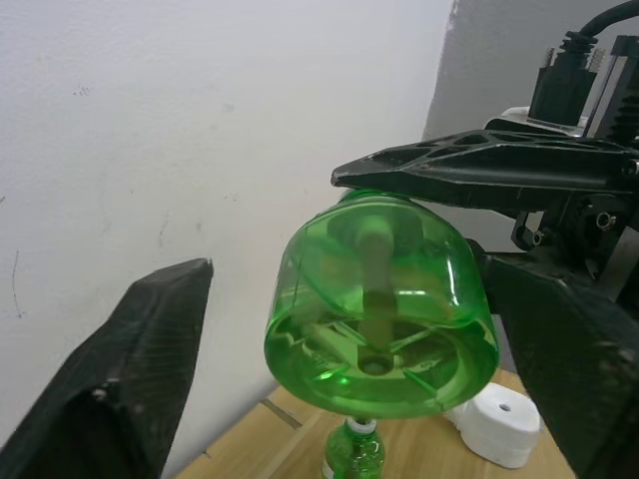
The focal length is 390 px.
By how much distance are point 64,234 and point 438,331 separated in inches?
7.04

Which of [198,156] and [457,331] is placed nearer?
[457,331]

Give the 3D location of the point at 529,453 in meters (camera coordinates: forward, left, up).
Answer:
(0.320, -0.174, -0.178)

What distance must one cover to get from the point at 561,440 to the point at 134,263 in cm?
21.1

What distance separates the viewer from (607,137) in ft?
0.386

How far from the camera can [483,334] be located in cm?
8.5

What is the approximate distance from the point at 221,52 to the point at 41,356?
19.6cm

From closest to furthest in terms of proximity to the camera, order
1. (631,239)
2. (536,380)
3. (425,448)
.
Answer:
1. (536,380)
2. (631,239)
3. (425,448)

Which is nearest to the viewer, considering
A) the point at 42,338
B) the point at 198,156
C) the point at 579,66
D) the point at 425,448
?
the point at 579,66

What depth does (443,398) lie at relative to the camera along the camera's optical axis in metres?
0.093

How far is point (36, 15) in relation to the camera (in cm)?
15.9

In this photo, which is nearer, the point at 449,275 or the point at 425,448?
the point at 449,275

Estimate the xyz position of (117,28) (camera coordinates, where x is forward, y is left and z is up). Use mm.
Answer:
(188, 97, 100)

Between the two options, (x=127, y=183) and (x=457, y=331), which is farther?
(x=127, y=183)

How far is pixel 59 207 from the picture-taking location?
0.181 m

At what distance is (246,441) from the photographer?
310mm

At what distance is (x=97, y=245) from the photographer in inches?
7.88

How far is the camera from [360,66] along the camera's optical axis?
415 millimetres

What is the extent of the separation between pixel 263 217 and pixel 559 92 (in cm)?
22.2

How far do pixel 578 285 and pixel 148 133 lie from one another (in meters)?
0.208

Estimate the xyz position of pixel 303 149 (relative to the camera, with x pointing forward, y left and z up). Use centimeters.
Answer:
(35.0, 1.4, 7.8)

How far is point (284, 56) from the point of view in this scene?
30.2 cm

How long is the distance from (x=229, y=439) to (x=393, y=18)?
0.460 m
